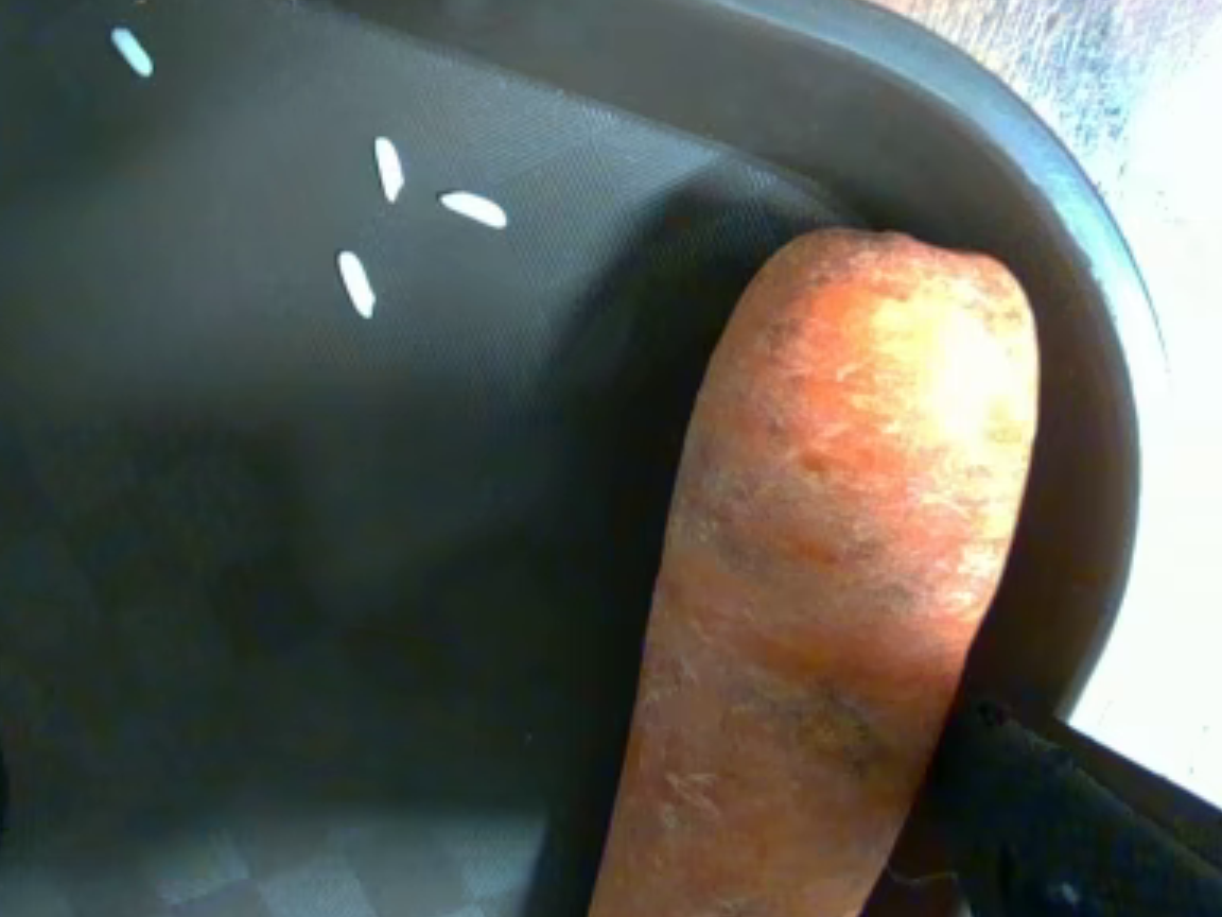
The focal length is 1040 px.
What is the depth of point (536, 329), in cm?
11.0
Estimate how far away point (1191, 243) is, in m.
0.10
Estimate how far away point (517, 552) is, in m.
0.12
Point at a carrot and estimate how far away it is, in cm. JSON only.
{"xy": [860, 431], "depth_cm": 8.1}
